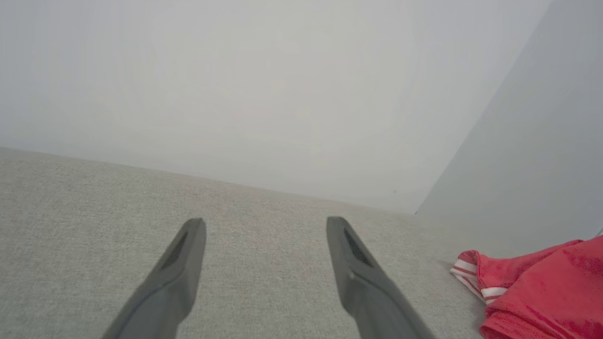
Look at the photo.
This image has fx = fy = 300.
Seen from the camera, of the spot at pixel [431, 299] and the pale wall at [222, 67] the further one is the pale wall at [222, 67].
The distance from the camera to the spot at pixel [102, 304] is 175 mm.
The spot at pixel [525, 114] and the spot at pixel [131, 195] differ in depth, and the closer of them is the spot at pixel [131, 195].
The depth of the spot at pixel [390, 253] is 354 mm.
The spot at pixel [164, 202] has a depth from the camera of 297 mm.
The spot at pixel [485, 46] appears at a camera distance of 636 mm.
